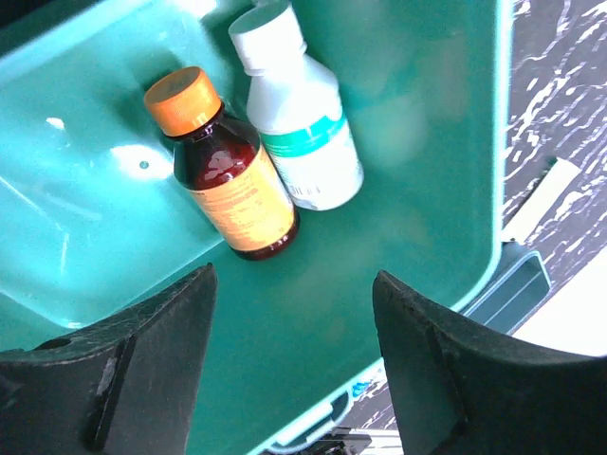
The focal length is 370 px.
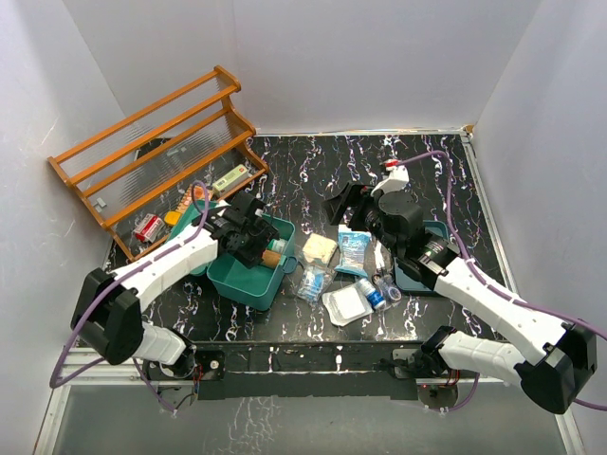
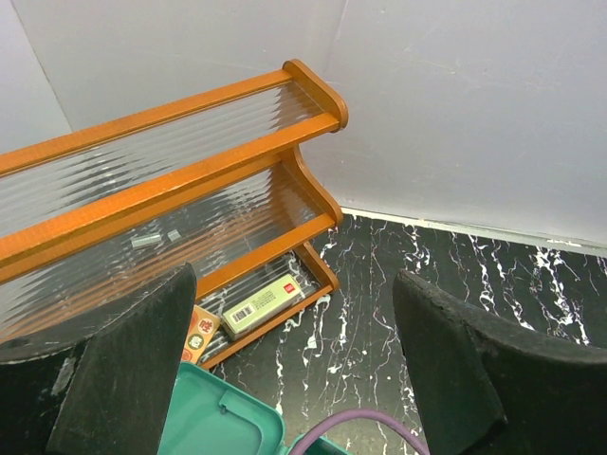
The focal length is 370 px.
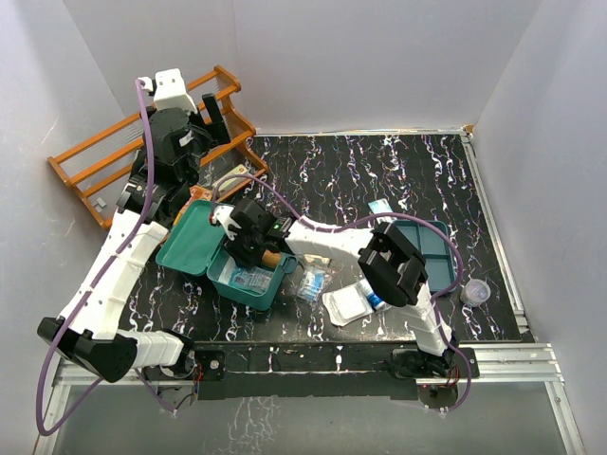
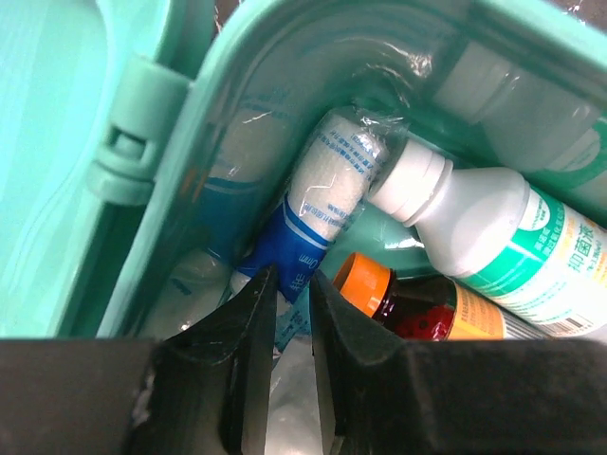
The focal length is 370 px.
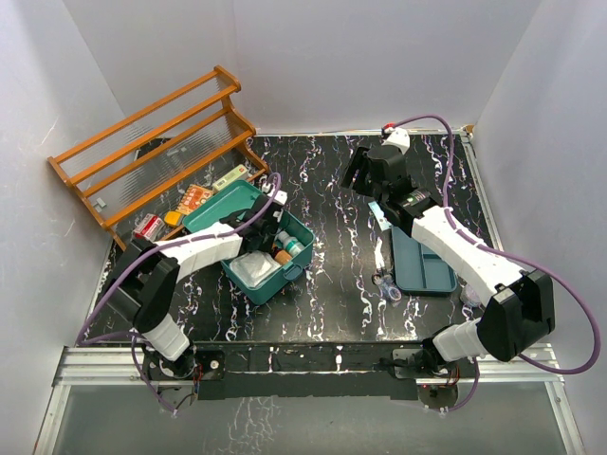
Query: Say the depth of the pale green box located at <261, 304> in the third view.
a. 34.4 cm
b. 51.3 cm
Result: b.
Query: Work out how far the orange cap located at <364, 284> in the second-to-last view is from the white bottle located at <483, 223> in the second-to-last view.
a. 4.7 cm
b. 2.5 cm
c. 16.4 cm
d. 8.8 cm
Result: a.
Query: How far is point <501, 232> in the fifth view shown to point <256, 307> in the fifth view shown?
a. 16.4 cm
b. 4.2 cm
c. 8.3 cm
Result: c.
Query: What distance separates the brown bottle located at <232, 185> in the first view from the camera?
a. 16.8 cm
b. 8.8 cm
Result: a.
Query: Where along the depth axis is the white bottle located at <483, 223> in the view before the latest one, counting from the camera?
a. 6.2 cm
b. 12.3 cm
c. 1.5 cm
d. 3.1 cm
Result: b.
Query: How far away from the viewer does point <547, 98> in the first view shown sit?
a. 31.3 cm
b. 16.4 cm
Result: a.
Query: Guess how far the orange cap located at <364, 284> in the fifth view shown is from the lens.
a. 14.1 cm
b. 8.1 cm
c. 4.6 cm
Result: a.
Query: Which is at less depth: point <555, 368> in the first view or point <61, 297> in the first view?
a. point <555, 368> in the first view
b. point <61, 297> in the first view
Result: a.
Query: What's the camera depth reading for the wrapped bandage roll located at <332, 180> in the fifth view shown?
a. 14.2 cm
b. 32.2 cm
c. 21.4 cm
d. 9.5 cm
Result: a.
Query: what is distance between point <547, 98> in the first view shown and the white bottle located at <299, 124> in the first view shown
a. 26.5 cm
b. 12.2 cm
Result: a.
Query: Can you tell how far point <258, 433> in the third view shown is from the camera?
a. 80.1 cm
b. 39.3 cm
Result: b.
